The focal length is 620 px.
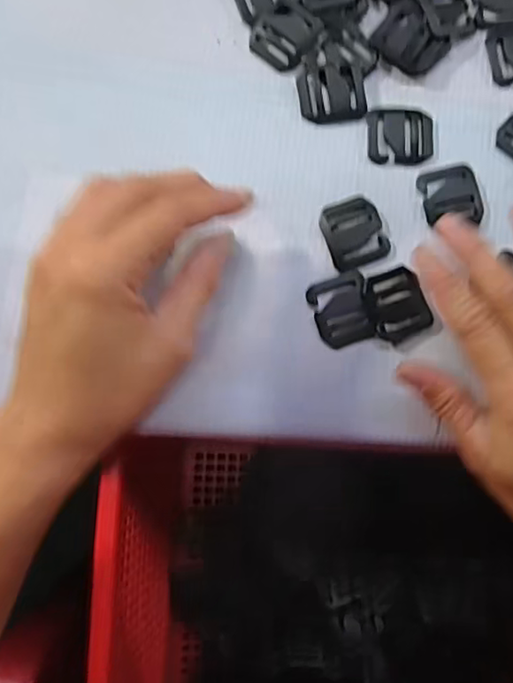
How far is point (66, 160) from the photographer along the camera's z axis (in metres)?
0.33

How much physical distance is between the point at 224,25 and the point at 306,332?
0.17 meters

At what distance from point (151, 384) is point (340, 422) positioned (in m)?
0.10

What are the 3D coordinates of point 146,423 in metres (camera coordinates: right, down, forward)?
(-0.051, 0.039, 0.311)

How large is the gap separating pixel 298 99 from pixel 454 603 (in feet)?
1.10

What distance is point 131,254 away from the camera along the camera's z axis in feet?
0.80

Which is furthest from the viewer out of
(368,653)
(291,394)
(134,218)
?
(368,653)

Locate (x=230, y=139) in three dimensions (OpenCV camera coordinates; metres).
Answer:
(-0.012, -0.107, 0.328)

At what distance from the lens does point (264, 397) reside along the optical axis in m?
0.31

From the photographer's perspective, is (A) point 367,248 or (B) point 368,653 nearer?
(A) point 367,248

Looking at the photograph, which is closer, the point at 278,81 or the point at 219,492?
the point at 278,81

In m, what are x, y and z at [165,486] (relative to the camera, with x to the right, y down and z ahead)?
(-0.059, 0.099, 0.440)

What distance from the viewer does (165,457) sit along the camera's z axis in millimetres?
439

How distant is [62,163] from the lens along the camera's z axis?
33.3 centimetres

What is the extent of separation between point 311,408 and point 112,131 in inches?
7.06

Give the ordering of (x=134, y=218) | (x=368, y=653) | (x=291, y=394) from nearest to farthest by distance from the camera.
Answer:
(x=134, y=218), (x=291, y=394), (x=368, y=653)

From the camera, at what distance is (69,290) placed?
24.2cm

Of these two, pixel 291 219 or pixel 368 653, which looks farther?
pixel 368 653

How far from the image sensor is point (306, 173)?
321 mm

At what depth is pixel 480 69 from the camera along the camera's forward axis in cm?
31.9

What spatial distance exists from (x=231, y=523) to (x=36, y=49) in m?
0.31

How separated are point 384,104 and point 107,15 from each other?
6.18 inches

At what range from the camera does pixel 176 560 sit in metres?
0.44
